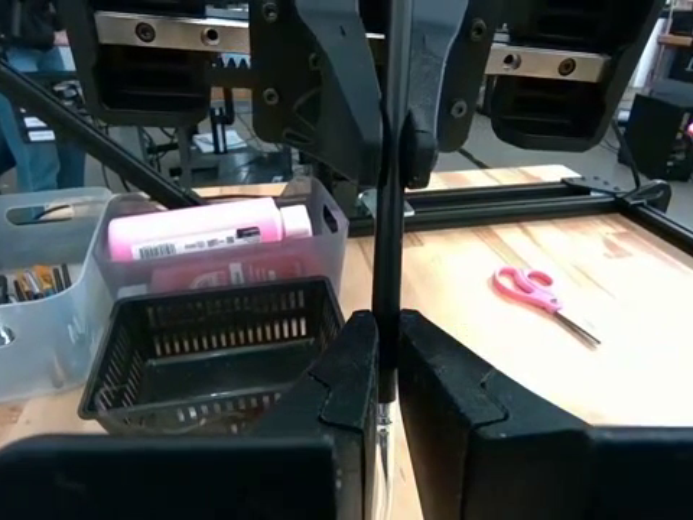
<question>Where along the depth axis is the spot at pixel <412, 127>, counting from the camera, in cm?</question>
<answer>Approx. 9.4 centimeters</answer>
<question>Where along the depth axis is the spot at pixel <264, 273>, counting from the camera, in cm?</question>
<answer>Approx. 38.1 centimeters</answer>
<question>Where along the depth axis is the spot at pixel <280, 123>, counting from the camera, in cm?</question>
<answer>Approx. 15.0 centimeters</answer>
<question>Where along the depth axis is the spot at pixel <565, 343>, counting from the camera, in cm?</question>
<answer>Approx. 37.8 centimeters</answer>
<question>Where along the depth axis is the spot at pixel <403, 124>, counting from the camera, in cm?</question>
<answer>Approx. 9.6 centimeters</answer>
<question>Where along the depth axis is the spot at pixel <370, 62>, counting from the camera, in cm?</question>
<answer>Approx. 10.8 centimeters</answer>
